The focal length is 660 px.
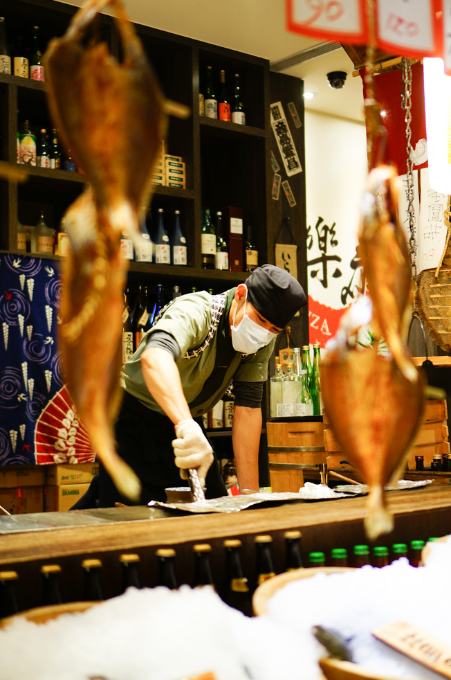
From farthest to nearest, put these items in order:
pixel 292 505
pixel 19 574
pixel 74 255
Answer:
pixel 292 505 → pixel 19 574 → pixel 74 255

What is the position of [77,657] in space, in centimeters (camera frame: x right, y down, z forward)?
(-17, 37, 76)

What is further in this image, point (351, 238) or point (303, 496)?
point (351, 238)

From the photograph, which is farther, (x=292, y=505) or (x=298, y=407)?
(x=298, y=407)

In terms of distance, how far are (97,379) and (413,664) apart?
24.9 inches

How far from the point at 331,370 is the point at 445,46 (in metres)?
1.01

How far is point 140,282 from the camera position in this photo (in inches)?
152

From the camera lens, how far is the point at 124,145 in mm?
336

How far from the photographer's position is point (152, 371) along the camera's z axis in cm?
203

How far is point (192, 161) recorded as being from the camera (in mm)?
3824

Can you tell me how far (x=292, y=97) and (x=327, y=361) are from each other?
4486 mm

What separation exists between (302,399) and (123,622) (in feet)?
9.44

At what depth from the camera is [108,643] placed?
797mm

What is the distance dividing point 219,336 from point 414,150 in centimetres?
112

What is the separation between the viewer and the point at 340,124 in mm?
5443

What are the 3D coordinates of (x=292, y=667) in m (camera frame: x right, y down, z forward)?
(0.08, 0.37, 0.75)

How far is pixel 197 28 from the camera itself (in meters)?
3.68

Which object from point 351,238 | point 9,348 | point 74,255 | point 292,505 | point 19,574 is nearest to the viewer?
point 74,255

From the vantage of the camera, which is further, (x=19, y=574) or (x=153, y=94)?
(x=19, y=574)

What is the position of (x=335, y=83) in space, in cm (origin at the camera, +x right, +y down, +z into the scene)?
(74, -172, 441)

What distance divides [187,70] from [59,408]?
208 cm

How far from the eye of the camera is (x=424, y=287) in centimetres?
232

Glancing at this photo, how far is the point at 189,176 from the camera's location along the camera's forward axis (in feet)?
12.6
